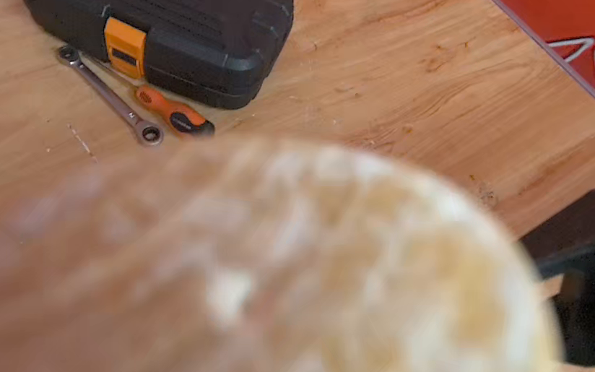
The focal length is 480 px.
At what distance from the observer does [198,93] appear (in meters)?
0.451

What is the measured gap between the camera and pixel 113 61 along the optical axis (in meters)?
0.447

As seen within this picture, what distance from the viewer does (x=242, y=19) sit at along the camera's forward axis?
448 mm

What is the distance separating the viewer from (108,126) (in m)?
0.436

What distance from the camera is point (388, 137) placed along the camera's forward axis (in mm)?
513

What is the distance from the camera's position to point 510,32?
65.6 cm

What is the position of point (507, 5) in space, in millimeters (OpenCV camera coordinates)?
(316, -258, 767)

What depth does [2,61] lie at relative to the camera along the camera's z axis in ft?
1.434

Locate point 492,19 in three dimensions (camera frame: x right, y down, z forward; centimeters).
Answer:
(25.4, -20.5, 66.1)

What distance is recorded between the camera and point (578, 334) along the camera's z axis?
168mm

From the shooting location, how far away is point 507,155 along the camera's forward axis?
544 mm

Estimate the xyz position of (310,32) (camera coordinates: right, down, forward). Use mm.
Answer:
(12, -167, 564)
